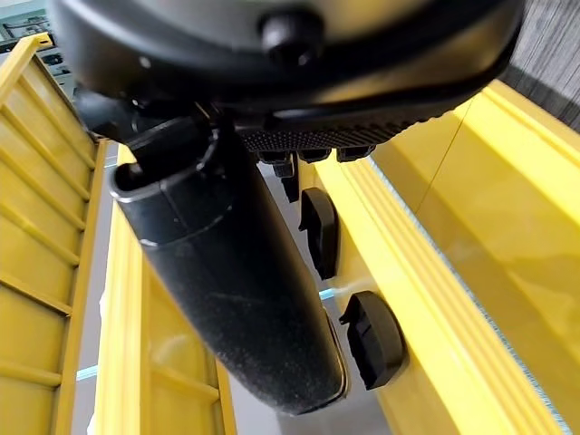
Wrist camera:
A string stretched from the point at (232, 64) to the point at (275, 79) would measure 0.7 cm.
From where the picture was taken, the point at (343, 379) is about 9.3 cm away.
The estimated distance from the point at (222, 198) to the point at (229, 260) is 1.4 cm.
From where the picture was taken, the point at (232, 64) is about 4.5 cm away.
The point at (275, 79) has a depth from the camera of 4.7 cm.
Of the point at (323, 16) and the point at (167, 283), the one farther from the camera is the point at (167, 283).
